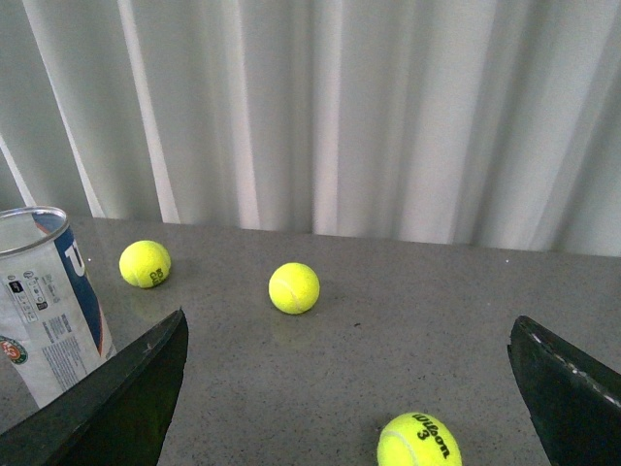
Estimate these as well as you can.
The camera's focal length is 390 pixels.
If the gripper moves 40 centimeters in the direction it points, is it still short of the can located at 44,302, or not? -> No
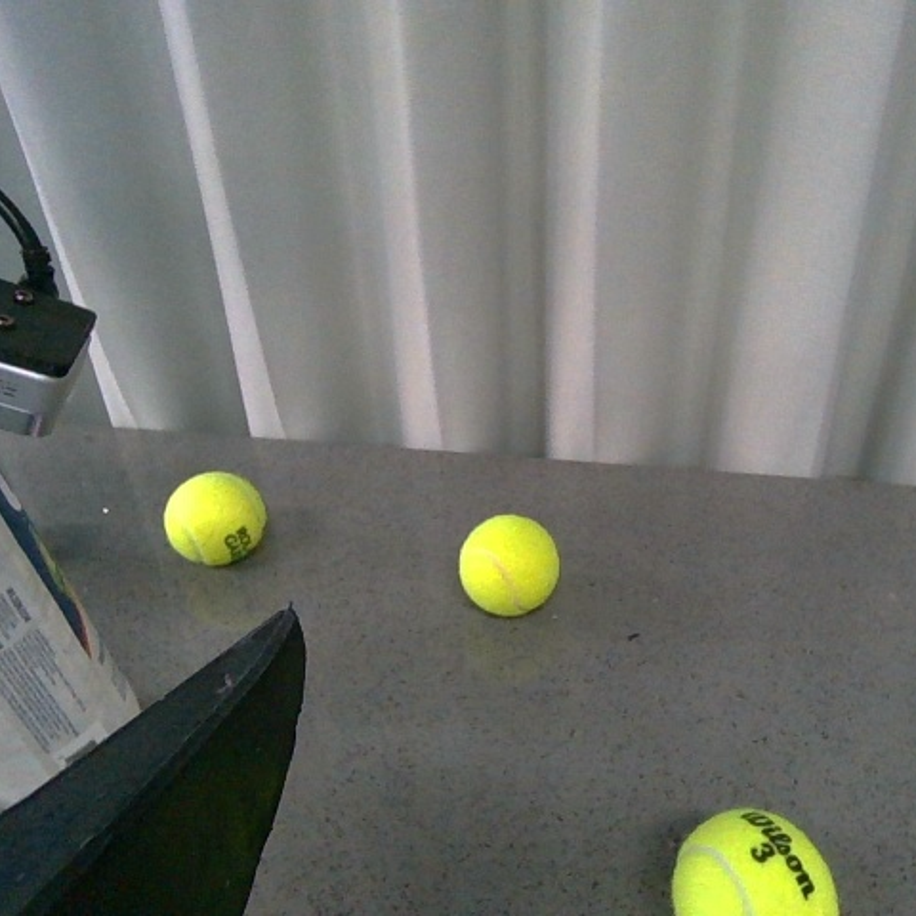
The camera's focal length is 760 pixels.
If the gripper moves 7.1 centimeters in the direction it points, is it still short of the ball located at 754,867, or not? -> Yes
